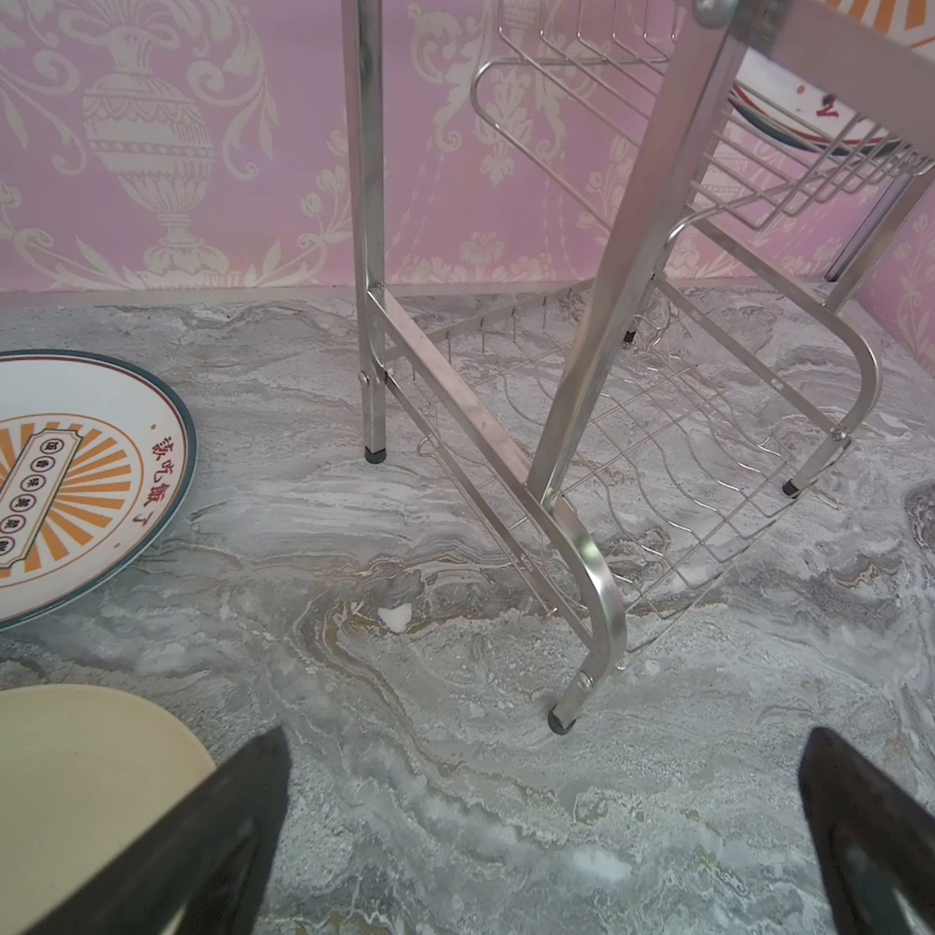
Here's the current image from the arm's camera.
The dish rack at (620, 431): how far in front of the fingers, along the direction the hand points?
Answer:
~0.396 m.
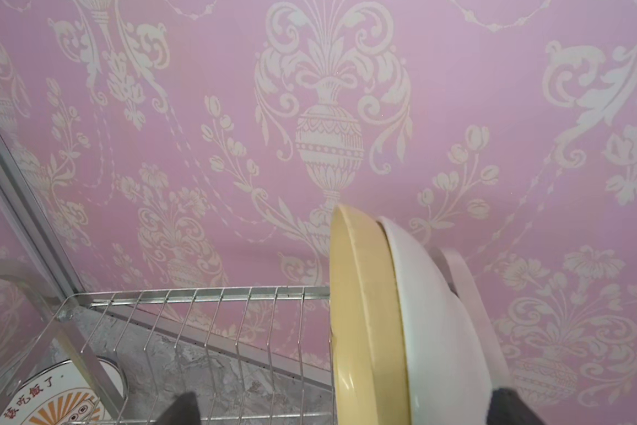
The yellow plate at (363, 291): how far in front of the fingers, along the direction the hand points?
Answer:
~0.043 m.
